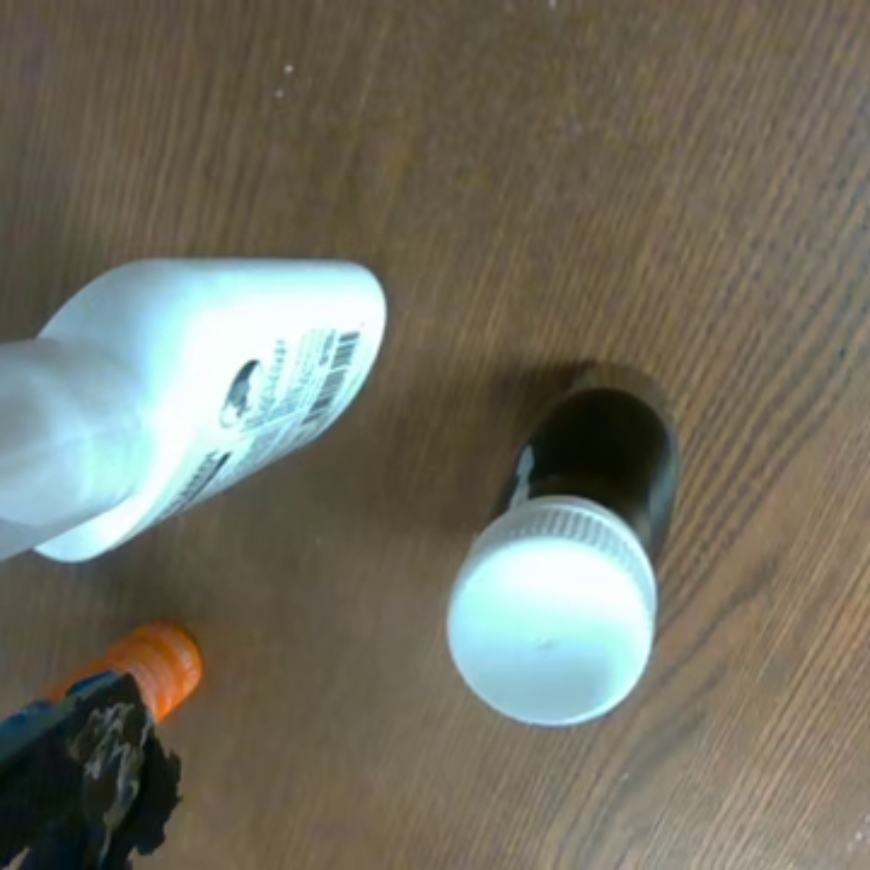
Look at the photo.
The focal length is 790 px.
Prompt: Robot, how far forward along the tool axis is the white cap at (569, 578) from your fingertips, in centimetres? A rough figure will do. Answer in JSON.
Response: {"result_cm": 2}

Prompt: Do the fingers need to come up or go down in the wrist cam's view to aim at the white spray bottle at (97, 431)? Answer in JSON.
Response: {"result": "up"}

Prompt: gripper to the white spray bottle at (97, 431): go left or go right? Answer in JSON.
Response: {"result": "left"}

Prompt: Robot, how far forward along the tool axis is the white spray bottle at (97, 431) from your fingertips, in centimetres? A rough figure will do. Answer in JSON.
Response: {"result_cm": 4}

